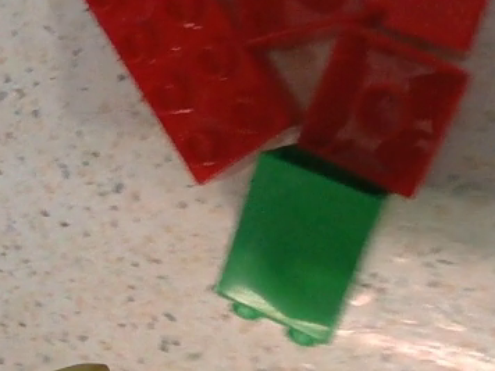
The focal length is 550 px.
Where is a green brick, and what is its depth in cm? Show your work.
Pixel: (309, 213)
Edges: (269, 317), (328, 162)
Size in pixels = √((328 - 269)² + (317 - 162)²) = 166 px
True size ≈ 4.1 cm
Distance = focal length · true size / size in pixels = 550 · 4.1 / 166 = 13.6 cm
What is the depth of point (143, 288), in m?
0.178
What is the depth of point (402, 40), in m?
0.131
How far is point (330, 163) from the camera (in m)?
0.133
